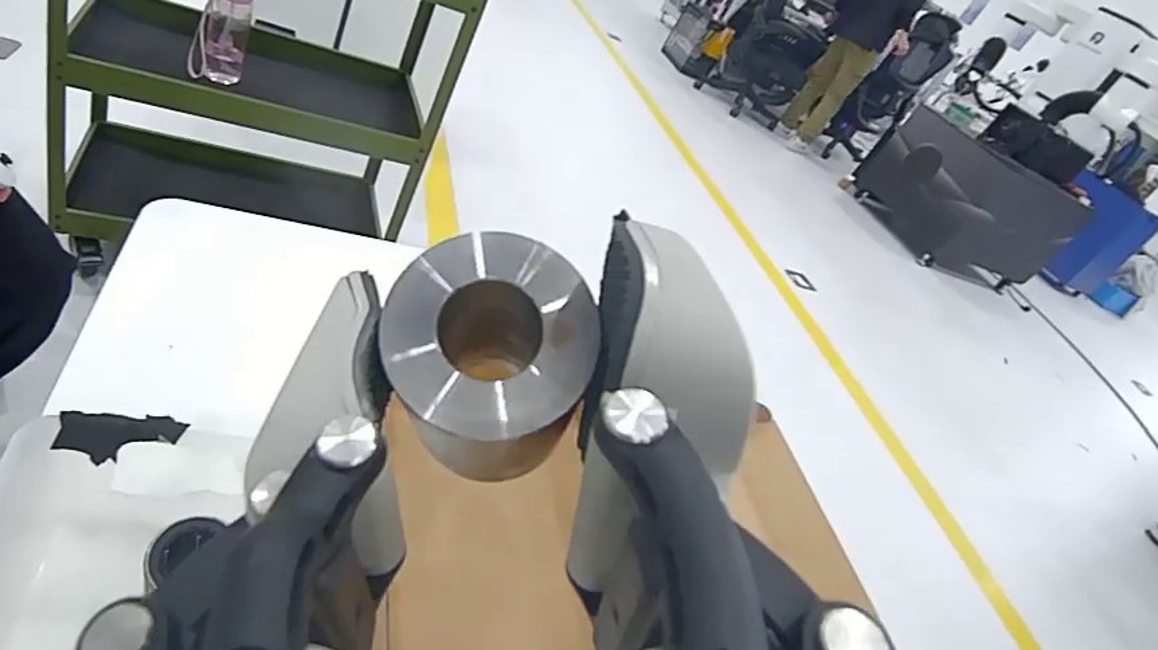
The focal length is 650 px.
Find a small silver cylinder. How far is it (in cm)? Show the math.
Location: (491, 329)
Opposite edges: (403, 403), (590, 296)
Size in pixels = √((590 - 403)² + (403 - 296)²) = 215 px
True size ≈ 3.8 cm
Distance from the camera = focal length × true size / size in pixels = 650 × 3.8 / 215 = 11.5 cm
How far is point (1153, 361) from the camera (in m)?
3.27
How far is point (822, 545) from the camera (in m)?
0.59
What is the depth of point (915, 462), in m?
1.77
